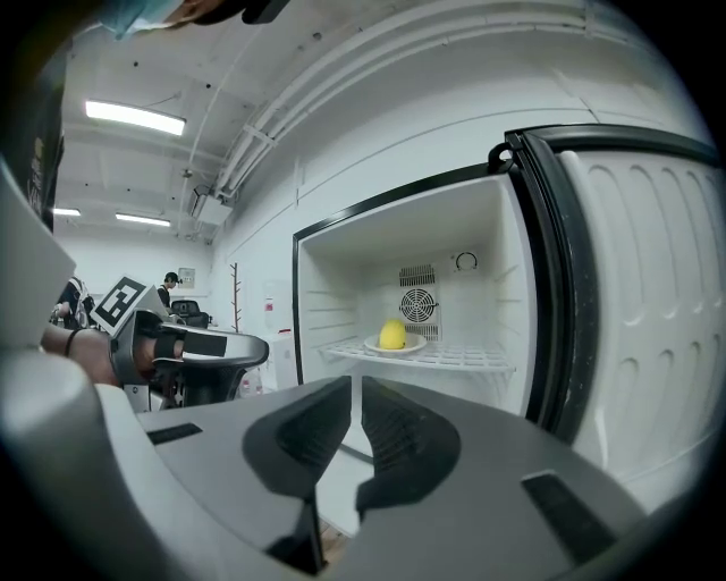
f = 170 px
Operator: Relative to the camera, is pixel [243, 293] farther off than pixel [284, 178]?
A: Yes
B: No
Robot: A
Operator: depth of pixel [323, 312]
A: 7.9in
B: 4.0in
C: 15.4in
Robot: C
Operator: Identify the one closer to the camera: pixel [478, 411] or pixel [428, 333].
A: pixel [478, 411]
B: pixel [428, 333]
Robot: A
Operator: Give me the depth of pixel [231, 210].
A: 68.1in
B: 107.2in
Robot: B
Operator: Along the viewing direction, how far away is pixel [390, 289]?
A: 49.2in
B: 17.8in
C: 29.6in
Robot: B
